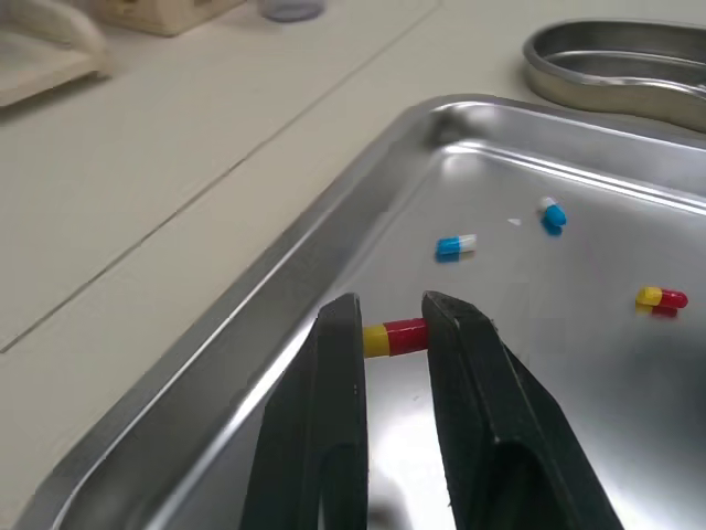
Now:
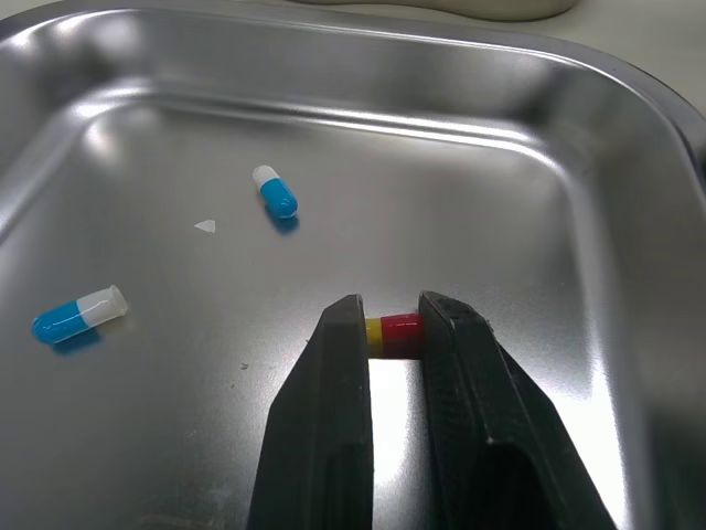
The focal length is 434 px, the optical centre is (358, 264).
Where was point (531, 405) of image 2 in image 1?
on the gripper
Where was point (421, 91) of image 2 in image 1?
[664, 174]
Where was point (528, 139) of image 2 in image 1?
out of view
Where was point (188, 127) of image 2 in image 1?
[507, 172]
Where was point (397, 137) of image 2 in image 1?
[641, 199]
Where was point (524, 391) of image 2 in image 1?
on the gripper
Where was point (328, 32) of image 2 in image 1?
[607, 132]
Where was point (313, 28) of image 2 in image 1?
[598, 129]
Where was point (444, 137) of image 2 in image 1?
[674, 204]
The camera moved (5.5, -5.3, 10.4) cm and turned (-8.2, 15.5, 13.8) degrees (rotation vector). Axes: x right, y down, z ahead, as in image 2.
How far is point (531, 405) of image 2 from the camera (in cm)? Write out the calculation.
Same point in image 1: it moves with the camera, so can't triangulate
Depth by eye ≈ 6.3 cm
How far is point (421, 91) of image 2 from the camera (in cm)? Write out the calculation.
Same point in image 1: (664, 174)
Lens distortion: small
With the camera's turn undone = (664, 174) rotated by (8.2, -15.5, -13.8) degrees = (491, 71)
Disparity in x = 491 − 421 = 70 px
Pixels from centre = 491 − 358 = 133 px
Depth = (focal length × move right − pixels from centre × move ahead) / disparity = (434 × 5.5 − 133 × 10.4) / 70 = (2387 − 1383.2) / 70 = 1003.8 / 70 = 14.3 cm
